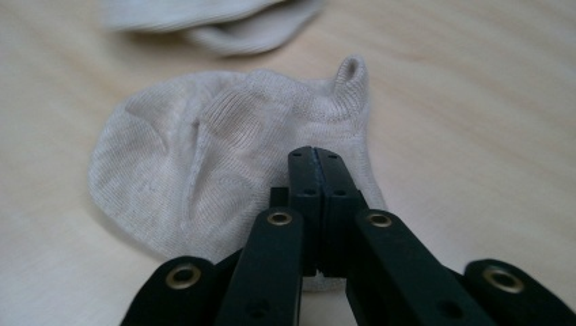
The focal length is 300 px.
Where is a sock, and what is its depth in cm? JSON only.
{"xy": [200, 137], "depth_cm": 9.1}
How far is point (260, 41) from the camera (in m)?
0.14
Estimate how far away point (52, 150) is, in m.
0.11
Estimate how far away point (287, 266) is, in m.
0.06
